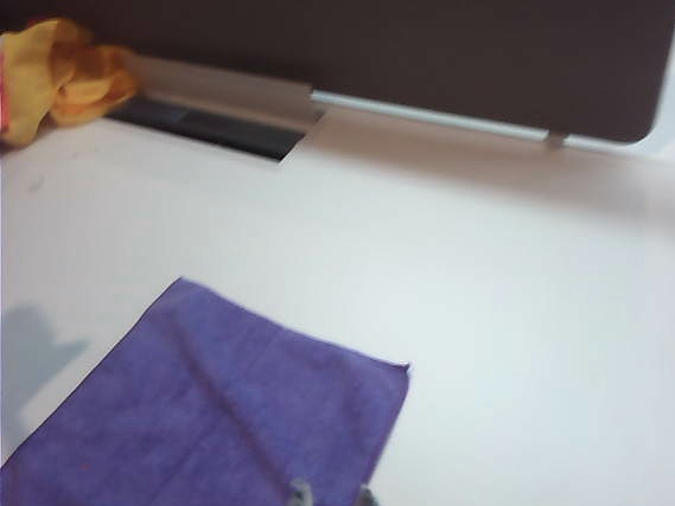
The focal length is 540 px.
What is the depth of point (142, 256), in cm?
62.9
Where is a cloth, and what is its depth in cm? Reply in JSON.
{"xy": [202, 402], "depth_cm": 48.7}
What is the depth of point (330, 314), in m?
0.533
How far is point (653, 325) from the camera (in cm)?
47.4
